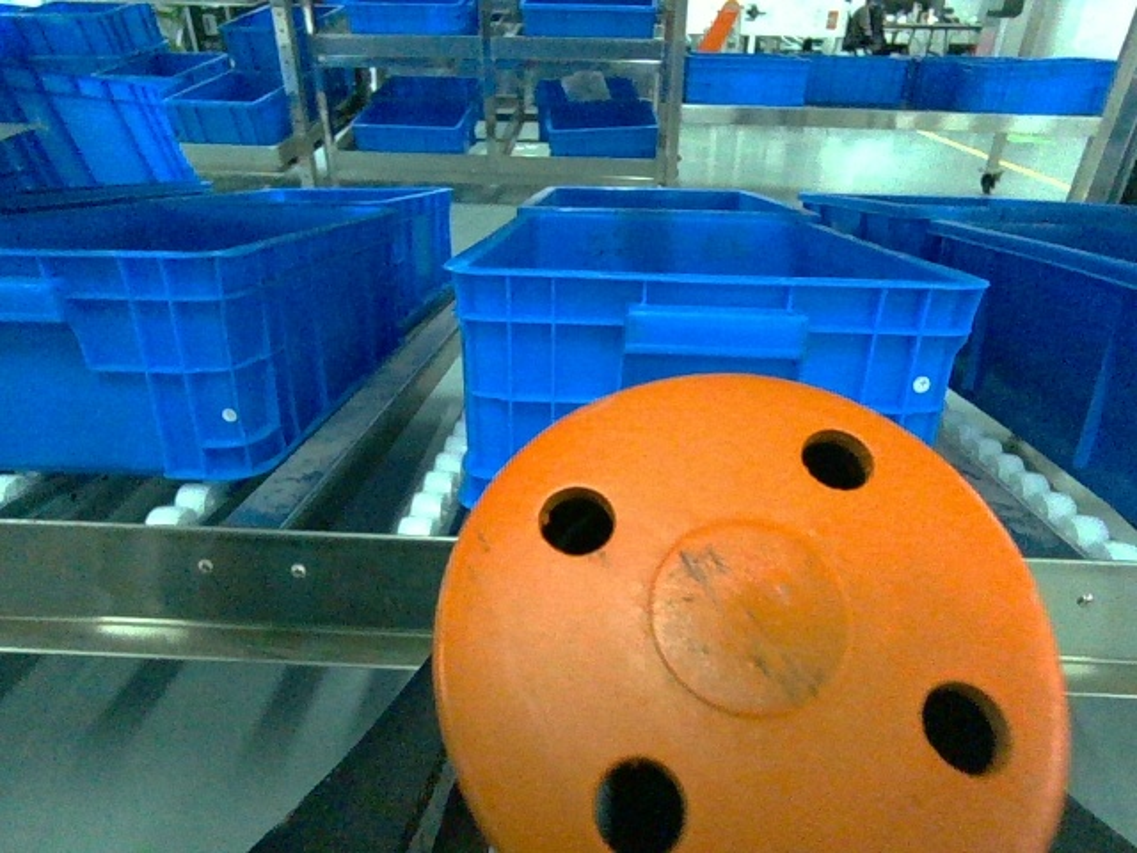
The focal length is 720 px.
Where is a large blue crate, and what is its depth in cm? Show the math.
Pixel: (581, 302)
Opposite edges: (465, 363), (980, 291)
Span in the image = √((980 − 465)² + (363 − 291)²) = 520 px
Real span ≈ 30.7 cm
Distance = focal length × real span ÷ span in the image = 720 × 30.7 ÷ 520 = 42.5 cm
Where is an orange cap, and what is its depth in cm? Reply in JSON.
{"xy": [739, 626], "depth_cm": 7.0}
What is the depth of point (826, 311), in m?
0.414
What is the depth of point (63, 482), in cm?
55.9
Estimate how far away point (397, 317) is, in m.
0.856
